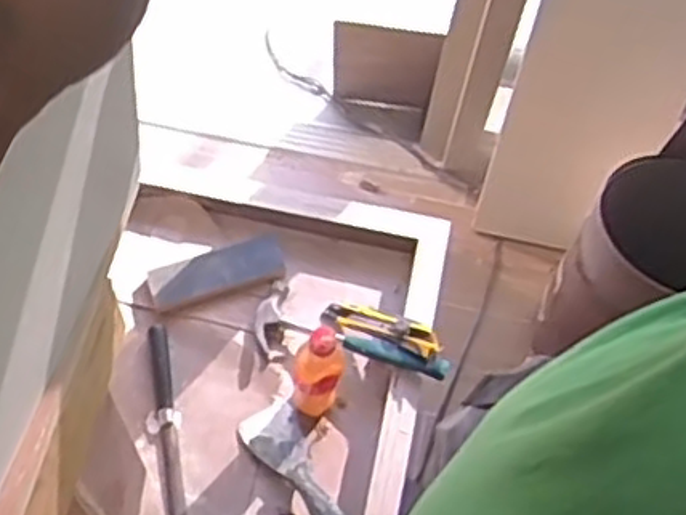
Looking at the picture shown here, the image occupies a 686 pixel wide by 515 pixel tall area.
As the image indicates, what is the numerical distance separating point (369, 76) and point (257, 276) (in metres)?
0.724

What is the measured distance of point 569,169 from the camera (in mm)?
1585

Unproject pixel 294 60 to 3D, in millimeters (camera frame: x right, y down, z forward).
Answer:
(-100, -396, 1839)

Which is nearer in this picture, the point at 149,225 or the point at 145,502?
the point at 145,502

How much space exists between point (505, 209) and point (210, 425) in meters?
0.746

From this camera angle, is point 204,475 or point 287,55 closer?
point 204,475

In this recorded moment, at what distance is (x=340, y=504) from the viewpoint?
101.7 cm

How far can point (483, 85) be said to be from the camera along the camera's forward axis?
149.7 cm

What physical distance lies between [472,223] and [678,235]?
0.408 meters

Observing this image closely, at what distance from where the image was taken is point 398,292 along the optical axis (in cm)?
118.2

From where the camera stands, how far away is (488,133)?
1565 millimetres

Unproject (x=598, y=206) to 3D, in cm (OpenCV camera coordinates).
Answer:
(33.9, -6.9, 126.3)

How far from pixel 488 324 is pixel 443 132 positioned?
338 millimetres

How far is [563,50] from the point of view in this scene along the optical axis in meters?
1.461

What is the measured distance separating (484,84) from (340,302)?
517mm

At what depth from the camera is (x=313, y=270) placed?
3.900ft

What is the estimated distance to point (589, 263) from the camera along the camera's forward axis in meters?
1.284

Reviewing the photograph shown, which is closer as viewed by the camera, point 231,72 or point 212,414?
point 212,414

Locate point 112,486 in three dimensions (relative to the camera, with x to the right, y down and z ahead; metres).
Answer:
(-0.225, 0.224, 0.878)

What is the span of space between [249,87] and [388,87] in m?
0.282

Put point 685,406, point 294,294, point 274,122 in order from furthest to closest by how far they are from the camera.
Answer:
point 274,122 → point 294,294 → point 685,406

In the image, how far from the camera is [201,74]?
5.993ft

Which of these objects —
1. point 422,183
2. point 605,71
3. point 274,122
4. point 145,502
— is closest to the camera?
point 145,502
